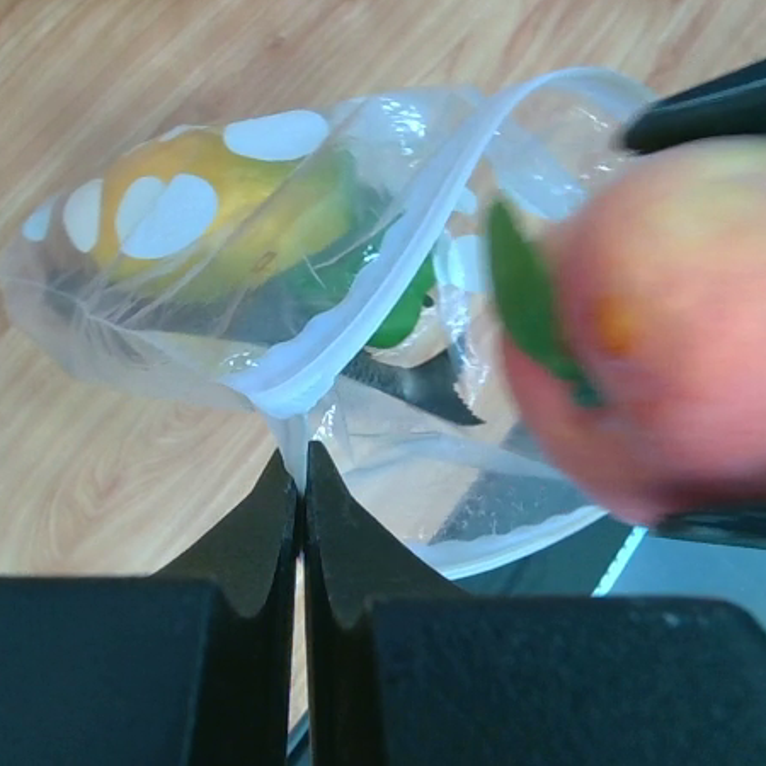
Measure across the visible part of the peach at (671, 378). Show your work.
Real span: about 6.1 cm
Opposite edges: (671, 150), (671, 511)
Apparent span = 511 - 150 = 361 px
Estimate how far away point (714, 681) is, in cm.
3.0
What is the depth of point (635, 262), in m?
0.103
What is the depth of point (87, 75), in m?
0.312
